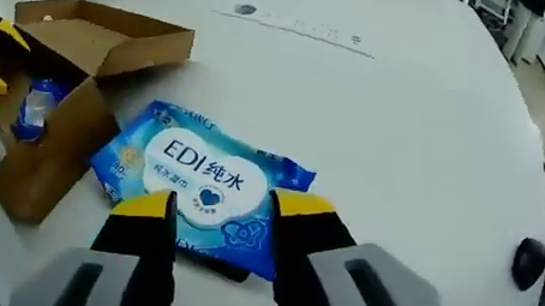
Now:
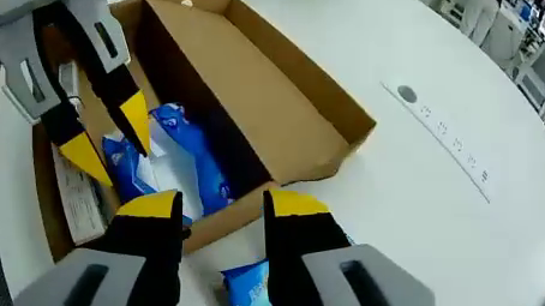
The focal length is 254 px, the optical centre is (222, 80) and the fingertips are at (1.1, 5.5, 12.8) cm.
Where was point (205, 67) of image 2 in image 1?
[56, 45]
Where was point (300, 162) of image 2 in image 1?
[120, 68]
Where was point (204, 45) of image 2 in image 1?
[58, 36]
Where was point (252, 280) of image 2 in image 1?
[109, 157]
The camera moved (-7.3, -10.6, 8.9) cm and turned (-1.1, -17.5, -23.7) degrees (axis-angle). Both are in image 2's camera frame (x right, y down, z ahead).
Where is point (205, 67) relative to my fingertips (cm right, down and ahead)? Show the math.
In image 1: (56, 45)
Lens distortion: too large to triangulate
Depth ≈ 23.5 cm
Right of the camera = (x - centre x) * depth / focal length = (205 - 222) * 23.5 / 254 = -1.6 cm
Down from the camera = (y - centre y) * depth / focal length = (67 - 80) * 23.5 / 254 = -1.2 cm
From the fingertips = (right, down, depth) - fingertips = (-1.6, -1.2, 23.5) - (1.1, 5.5, 12.8) = (-2.7, -6.7, 10.7) cm
If I closed now, would that point be between the fingertips? no
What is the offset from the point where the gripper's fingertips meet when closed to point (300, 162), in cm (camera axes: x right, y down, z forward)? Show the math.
In image 1: (120, 68)
Lens distortion: too large to triangulate
Depth ≈ 18.1 cm
Right of the camera ≈ 6.0 cm
Down from the camera ≈ 6.3 cm
From the fingertips = (right, down, depth) - fingertips = (6.0, 6.3, 18.1) - (1.1, 5.5, 12.8) = (4.9, 0.8, 5.3) cm
If I closed now, would that point be between the fingertips? no
